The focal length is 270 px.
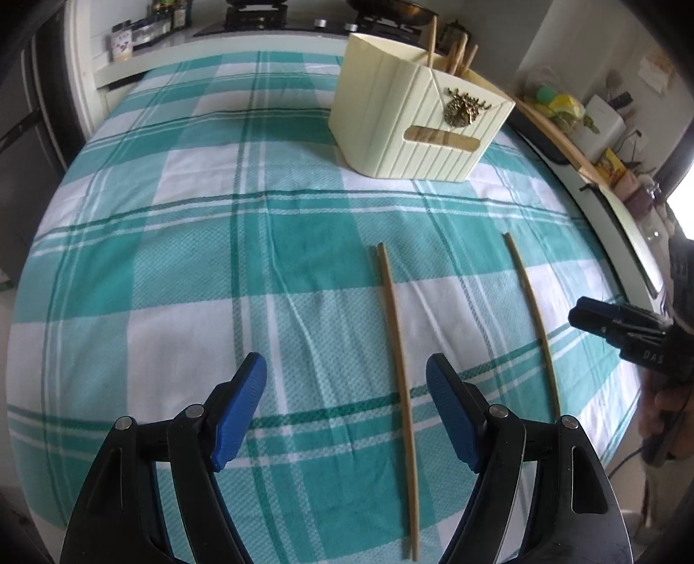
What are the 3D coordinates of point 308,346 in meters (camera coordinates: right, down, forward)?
(-0.022, 0.036, 0.159)

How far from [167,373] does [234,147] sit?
22.1 cm

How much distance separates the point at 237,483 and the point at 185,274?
138 millimetres

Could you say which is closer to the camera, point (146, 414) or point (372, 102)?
point (146, 414)

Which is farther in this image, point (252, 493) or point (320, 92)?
point (320, 92)

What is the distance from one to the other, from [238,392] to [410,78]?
0.736 feet

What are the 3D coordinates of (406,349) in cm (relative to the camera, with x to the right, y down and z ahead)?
(4.1, 4.1, 17.2)

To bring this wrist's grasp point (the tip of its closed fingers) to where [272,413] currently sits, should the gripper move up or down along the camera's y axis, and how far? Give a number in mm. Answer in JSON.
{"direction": "down", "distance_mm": 36}

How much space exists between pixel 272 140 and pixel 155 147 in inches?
5.50

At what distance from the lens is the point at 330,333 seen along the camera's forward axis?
16.6 cm

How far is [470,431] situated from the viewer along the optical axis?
0.066 meters

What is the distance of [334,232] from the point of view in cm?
20.5

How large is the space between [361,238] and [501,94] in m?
0.236

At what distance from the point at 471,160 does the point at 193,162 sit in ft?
0.963

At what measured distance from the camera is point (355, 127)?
0.222 meters

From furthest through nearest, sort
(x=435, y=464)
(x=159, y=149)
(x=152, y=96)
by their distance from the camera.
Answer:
(x=152, y=96) > (x=159, y=149) > (x=435, y=464)

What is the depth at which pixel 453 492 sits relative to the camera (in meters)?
0.127

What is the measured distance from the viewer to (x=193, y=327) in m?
0.147

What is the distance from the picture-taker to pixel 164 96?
27.7cm

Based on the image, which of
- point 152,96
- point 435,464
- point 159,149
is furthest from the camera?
point 152,96

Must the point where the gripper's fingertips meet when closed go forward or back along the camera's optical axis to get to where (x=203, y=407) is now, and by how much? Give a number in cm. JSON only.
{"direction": "back", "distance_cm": 5.8}

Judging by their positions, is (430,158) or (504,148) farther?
(504,148)

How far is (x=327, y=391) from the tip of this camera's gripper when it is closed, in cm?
3.3

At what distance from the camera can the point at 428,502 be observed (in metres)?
0.123

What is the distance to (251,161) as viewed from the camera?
226 mm

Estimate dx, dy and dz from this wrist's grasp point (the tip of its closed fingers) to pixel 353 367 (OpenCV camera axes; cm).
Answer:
(0.5, 1.4, 2.9)

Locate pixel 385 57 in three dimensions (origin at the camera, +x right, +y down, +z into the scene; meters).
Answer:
(0.031, -0.176, 0.148)
